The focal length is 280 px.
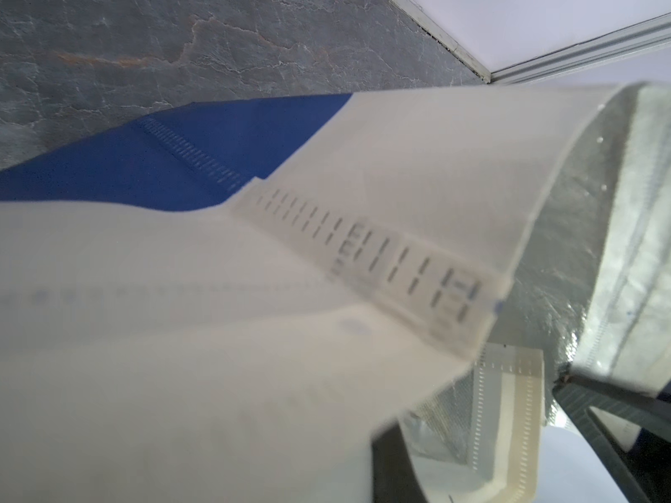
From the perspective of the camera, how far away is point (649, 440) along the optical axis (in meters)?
0.12

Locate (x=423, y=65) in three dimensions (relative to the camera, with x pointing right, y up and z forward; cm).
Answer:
(14.9, 29.4, 46.0)

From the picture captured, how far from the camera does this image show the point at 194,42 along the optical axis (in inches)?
10.29

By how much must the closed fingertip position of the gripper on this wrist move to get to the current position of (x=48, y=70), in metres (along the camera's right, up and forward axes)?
(-0.204, 0.166, 0.116)

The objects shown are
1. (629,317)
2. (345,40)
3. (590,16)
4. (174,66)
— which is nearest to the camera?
(629,317)

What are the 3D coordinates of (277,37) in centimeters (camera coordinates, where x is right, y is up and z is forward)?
(-6.0, 21.4, 30.6)

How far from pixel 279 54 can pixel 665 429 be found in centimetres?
38.5

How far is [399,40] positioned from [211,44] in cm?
28.7

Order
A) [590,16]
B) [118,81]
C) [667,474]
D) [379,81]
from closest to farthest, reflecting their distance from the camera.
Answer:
[667,474], [118,81], [379,81], [590,16]

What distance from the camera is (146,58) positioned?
0.795ft

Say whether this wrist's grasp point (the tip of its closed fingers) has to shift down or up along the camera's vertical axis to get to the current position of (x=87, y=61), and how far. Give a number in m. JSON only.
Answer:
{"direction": "up", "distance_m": 0.179}

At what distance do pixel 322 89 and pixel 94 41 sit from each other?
0.21 m

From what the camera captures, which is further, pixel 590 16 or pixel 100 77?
pixel 590 16

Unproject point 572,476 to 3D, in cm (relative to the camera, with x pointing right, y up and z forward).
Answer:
(53.2, -47.3, 58.9)

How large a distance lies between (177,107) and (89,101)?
0.181 ft

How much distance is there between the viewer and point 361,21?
37.2 cm

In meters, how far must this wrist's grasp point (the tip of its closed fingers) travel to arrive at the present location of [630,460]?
0.14

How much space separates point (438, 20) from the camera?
19.02 inches

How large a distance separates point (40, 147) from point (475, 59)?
69.7cm

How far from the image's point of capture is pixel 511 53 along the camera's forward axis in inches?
22.02

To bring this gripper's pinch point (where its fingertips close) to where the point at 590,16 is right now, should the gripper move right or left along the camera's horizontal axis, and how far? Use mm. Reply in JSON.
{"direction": "right", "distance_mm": 431}

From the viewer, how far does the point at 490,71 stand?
0.62 m

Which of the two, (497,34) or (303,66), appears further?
(497,34)

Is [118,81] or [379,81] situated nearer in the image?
[118,81]

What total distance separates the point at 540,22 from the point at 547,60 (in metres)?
0.12

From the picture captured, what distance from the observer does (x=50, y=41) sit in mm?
211

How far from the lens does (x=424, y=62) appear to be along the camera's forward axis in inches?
18.14
